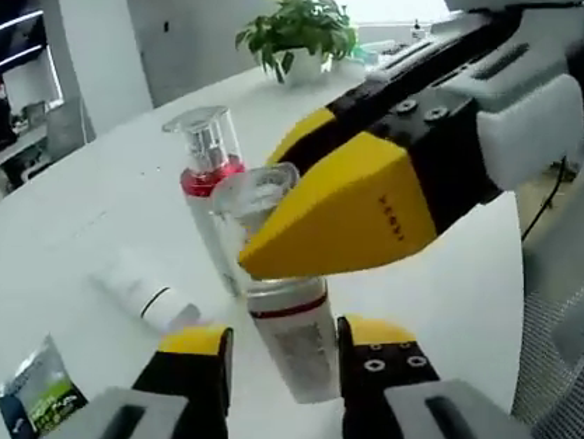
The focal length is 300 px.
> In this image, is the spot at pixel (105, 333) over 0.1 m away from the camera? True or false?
True
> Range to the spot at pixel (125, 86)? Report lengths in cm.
Approximately 230.5 cm.
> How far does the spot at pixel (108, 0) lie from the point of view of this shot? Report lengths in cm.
Maybe 179.1 cm.
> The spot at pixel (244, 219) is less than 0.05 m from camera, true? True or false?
False
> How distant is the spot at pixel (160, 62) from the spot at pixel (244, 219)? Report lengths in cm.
My estimate is 374.9 cm.
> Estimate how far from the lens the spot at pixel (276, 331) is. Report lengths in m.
0.098 m or so.
